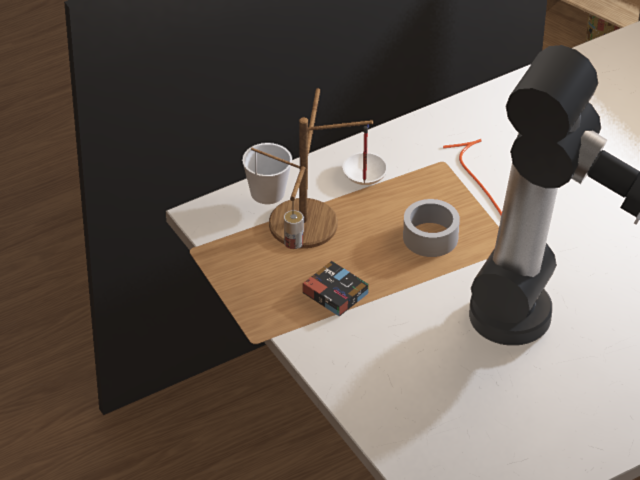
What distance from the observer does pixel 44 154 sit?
5590 mm

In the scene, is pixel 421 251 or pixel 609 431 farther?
pixel 421 251

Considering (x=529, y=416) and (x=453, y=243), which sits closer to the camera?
(x=529, y=416)

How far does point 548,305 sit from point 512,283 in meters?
0.141

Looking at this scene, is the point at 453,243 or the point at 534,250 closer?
the point at 534,250

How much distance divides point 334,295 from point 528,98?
601 millimetres

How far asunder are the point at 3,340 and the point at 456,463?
1.653 meters

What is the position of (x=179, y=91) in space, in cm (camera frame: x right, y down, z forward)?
(-27.0, -28.6, 451.4)

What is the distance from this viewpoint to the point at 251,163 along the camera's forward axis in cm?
417.0

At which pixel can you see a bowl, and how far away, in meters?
(373, 172), 4.274 meters

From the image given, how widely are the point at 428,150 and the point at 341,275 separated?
0.390 metres

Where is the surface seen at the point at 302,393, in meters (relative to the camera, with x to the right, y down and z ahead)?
(-0.038, 0.330, 5.047)

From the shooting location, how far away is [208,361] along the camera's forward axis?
199.87 inches

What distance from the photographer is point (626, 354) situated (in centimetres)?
395.9

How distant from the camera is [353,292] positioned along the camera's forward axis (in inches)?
158.37

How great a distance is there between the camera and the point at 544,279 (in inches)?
154.81

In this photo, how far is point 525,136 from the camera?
3651 millimetres

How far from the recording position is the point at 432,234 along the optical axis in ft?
13.434
